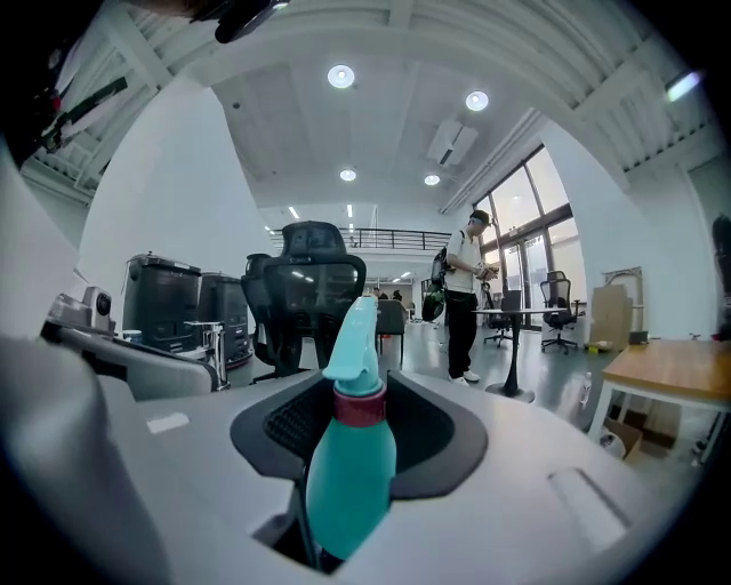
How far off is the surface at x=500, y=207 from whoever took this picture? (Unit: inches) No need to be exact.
Approx. 155 inches.
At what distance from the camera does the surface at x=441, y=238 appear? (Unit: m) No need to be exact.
Approx. 5.98 meters.
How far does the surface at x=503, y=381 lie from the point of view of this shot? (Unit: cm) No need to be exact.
Approx. 132 centimeters.
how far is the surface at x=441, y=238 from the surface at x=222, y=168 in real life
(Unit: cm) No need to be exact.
Approx. 647 centimeters.
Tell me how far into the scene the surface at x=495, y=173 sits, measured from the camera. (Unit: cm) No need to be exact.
Approx. 346 centimeters.
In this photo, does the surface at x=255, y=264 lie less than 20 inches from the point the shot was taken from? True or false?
False.
